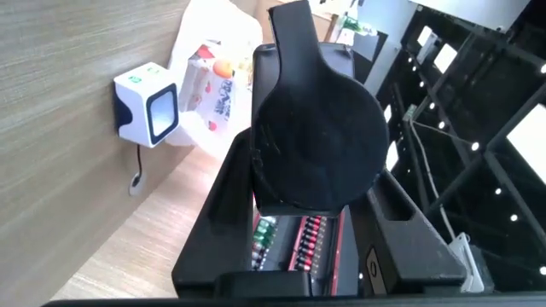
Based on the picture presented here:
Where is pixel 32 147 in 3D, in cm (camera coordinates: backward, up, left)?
(-30.1, 0.6, 26.3)

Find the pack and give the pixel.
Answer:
(217,89)

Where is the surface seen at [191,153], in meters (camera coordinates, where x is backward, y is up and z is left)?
(-0.803, -0.001, 0.236)

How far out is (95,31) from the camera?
31.7 centimetres

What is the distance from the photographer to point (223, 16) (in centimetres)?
52.7

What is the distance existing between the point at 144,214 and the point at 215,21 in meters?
0.425

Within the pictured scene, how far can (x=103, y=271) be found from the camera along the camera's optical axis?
493 mm

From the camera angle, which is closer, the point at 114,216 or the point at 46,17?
the point at 46,17

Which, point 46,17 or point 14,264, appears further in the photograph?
point 14,264

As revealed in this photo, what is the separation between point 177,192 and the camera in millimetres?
680

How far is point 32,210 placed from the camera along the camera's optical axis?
337 mm

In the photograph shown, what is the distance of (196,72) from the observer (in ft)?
1.860

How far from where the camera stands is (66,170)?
1.198 feet

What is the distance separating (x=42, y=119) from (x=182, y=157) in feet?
1.526

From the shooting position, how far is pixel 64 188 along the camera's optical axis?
376mm

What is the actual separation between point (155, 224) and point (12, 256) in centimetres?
26.6

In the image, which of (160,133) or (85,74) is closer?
(85,74)

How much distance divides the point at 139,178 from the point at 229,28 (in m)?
0.354
